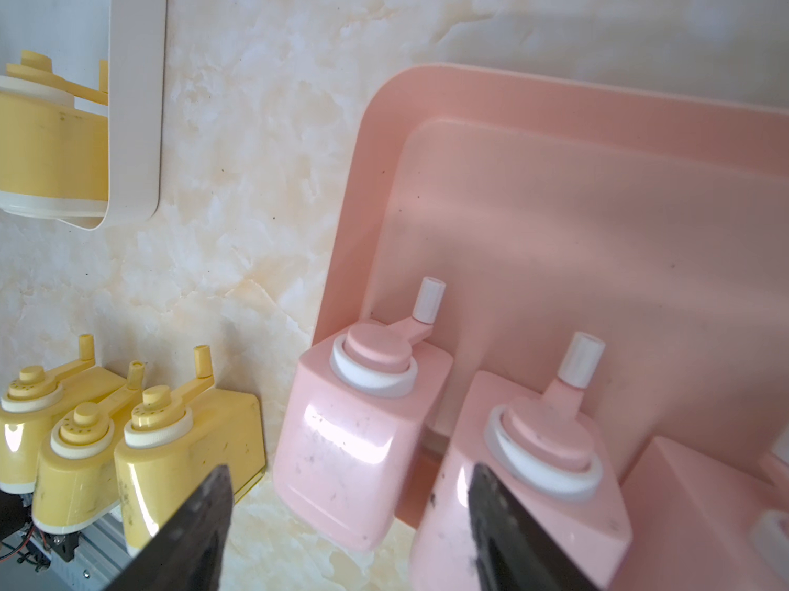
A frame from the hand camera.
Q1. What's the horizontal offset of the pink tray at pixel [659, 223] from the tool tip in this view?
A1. 12.5 centimeters to the right.

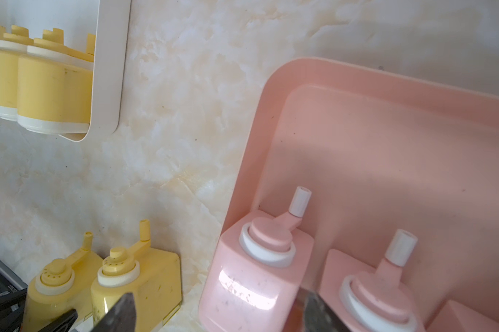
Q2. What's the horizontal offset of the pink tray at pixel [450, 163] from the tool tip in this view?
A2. 14.5 centimeters to the right.

